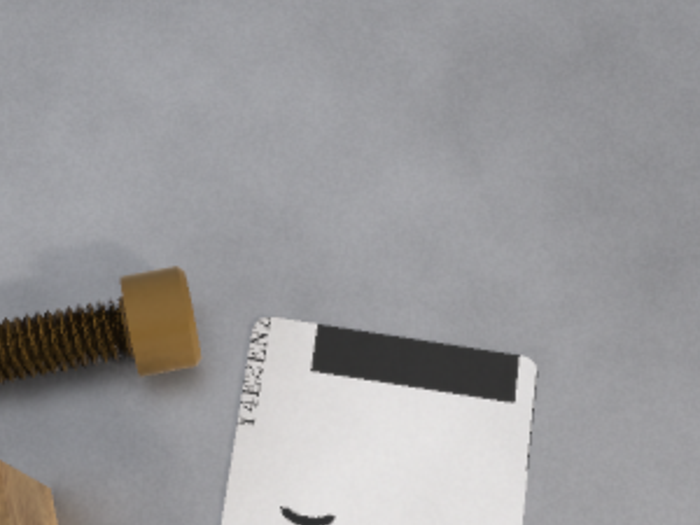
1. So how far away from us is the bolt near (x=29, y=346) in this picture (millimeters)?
176 mm from the camera.
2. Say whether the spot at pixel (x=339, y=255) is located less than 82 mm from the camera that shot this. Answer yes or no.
no
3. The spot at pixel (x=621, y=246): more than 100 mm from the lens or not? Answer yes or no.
yes
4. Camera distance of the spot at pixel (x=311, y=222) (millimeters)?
Around 205 mm.
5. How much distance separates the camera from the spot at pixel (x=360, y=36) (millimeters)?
Somewhere near 218 mm.
